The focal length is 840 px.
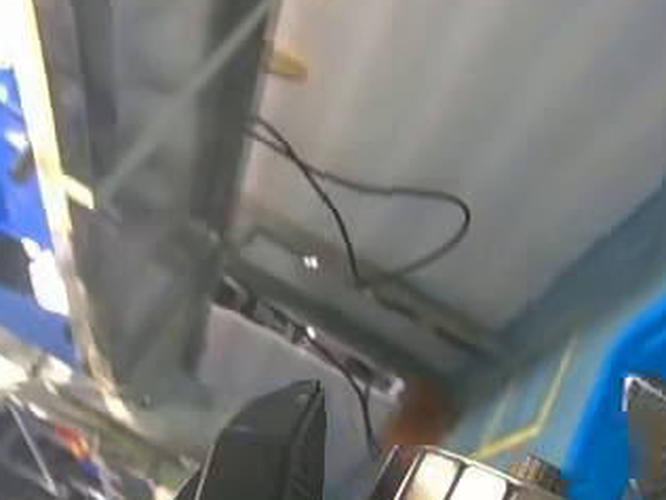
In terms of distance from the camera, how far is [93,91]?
0.50 m

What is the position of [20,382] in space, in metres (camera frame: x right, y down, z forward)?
(-0.323, 0.139, 0.873)

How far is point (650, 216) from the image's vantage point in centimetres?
80.9

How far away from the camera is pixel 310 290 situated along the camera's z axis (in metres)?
1.15

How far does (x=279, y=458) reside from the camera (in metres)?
0.08

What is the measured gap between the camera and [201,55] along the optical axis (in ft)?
2.02

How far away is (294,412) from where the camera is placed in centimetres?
9.3

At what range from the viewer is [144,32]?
0.51 meters

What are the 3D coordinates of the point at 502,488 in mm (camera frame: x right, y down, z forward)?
(19, 27, 91)

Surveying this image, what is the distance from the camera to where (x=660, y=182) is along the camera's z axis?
31.80 inches

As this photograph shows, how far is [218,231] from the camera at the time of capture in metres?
0.94
